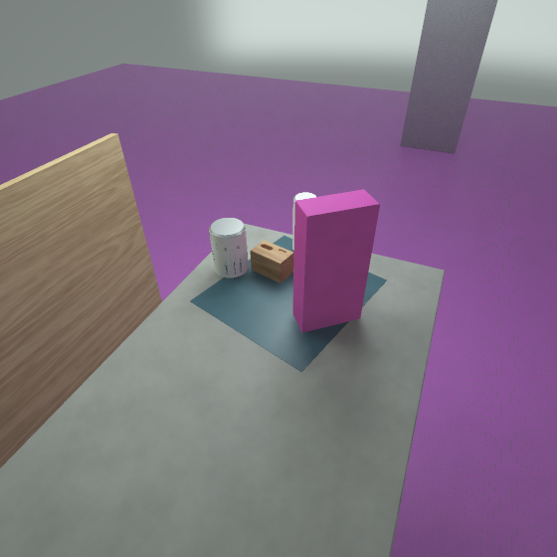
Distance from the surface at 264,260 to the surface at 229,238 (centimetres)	9
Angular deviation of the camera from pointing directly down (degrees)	51
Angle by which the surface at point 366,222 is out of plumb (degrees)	0
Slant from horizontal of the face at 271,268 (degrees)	90
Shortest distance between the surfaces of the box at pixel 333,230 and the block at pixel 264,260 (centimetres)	9
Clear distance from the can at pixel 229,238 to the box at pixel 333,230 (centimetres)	15
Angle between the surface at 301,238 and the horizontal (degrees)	90
